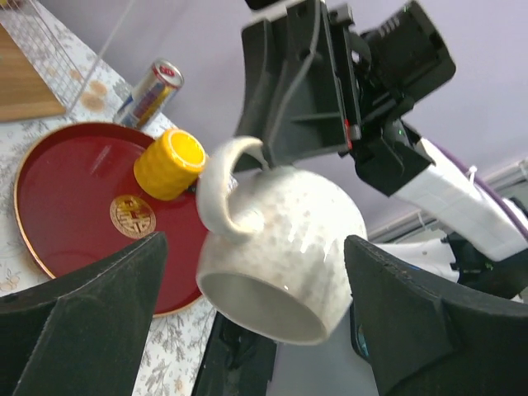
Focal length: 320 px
Input: If I slice the image with a vertical cut through the gripper, which piece, left or right, would contain the yellow mug?
Output: left
Input: Would pushing the yellow mug toward the gripper mean moving it leftward in the camera's view?
Output: no
Input: After a top-bottom mirror of this image, would the part of the plate at (83, 208) sit in the right or left half?
Output: left
